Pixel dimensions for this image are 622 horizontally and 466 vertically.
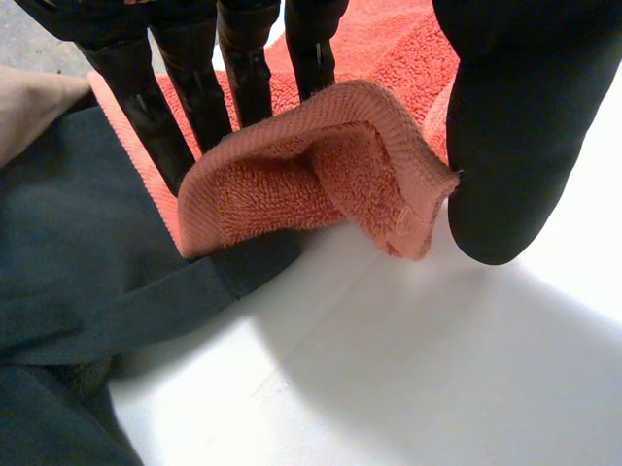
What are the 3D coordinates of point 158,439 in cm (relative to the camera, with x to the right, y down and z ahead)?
(-5.7, 7.6, 14.0)

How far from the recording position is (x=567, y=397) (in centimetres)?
12.0

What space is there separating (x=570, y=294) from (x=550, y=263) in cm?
1.3

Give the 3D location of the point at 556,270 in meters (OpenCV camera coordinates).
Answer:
(0.089, 0.012, 0.137)

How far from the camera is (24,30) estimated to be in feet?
1.537

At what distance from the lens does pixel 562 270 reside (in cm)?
13.7

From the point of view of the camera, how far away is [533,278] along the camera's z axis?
0.452ft

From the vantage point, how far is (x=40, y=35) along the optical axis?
1.569ft

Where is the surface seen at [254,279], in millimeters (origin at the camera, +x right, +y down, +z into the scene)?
(-23, 17, 152)

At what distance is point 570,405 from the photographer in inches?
4.68

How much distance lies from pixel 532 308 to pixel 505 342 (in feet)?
0.052

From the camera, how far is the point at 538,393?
122 millimetres

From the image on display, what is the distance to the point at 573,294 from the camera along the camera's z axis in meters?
0.132

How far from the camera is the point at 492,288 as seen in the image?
5.48 inches
